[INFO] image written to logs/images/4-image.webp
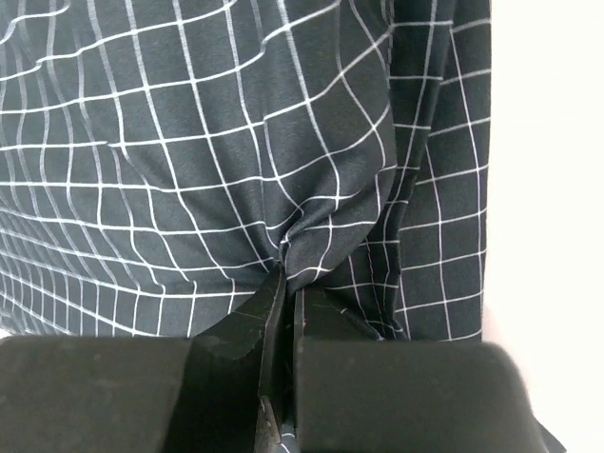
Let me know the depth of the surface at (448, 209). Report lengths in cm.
15.1
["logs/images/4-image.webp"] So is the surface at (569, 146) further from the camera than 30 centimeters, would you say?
No
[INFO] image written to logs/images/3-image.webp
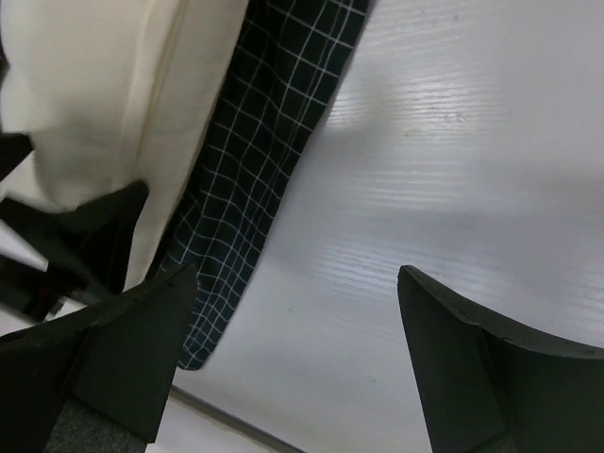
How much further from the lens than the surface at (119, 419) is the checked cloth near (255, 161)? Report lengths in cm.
16.2
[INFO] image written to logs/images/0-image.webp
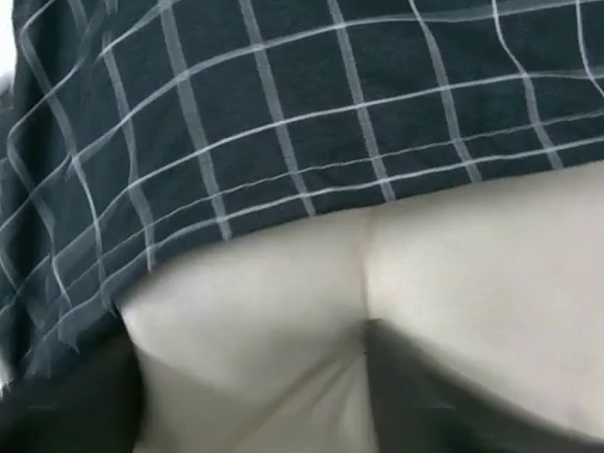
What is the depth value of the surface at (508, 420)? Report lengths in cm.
8.0
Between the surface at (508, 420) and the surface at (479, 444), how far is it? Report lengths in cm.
1.8
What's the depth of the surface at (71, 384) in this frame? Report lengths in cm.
9.1
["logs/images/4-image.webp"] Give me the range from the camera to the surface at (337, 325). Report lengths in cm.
8.6
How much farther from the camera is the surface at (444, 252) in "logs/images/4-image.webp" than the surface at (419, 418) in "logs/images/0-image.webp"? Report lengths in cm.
7.3
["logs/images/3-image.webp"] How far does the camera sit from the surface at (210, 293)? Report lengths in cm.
32.4
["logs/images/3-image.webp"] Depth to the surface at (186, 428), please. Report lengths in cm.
42.0
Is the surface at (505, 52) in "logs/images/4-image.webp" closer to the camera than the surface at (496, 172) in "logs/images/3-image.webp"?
Yes
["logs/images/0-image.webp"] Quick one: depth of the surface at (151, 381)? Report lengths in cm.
12.0
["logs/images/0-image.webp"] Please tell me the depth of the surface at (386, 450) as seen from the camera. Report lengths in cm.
10.1
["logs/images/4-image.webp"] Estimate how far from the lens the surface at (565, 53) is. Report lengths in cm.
13.6
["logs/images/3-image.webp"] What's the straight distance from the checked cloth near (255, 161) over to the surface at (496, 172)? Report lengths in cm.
14.8
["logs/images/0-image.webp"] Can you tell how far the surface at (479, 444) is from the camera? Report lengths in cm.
6.4
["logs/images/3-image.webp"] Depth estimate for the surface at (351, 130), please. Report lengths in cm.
22.2
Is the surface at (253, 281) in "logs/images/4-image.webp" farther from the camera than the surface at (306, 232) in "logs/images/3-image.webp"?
No
